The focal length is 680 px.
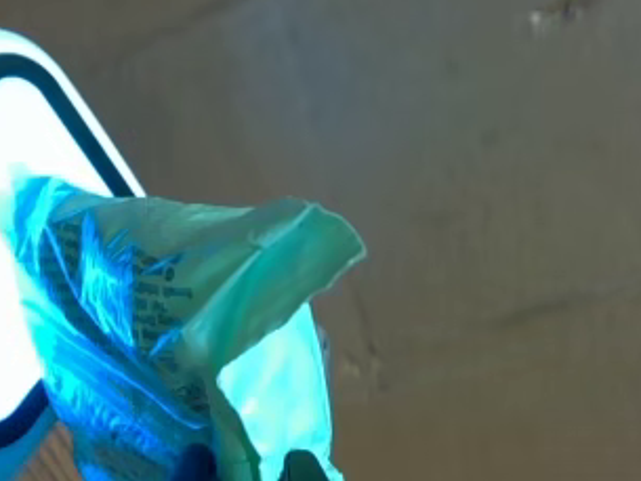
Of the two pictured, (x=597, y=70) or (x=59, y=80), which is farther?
(x=597, y=70)

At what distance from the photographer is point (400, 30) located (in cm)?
23.4

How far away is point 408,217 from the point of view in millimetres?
254

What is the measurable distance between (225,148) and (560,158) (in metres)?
0.119

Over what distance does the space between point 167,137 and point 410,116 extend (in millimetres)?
92

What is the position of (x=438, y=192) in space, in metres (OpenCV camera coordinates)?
(0.042, -0.017, 0.249)

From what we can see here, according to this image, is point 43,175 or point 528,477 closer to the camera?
point 43,175

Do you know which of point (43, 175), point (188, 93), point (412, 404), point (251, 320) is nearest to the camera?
point (251, 320)

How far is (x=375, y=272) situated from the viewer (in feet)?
0.863

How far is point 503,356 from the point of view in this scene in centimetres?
26.5

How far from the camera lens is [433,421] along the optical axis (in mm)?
278

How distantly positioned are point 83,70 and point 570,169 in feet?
0.595

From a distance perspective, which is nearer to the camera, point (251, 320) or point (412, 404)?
point (251, 320)

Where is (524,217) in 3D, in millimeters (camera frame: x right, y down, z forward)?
(72, -8, 248)

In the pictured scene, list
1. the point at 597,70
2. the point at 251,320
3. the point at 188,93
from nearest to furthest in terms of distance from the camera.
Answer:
the point at 251,320
the point at 597,70
the point at 188,93

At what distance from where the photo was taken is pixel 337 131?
0.248 m

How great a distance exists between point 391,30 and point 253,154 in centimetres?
6.7

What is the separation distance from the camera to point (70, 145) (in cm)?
17.6

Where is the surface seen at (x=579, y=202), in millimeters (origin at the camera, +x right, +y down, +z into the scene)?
(89, -13, 243)

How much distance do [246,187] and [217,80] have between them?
0.042 meters

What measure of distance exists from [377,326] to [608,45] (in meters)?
0.128

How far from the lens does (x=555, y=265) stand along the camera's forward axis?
9.89 inches

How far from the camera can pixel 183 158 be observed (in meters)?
0.260
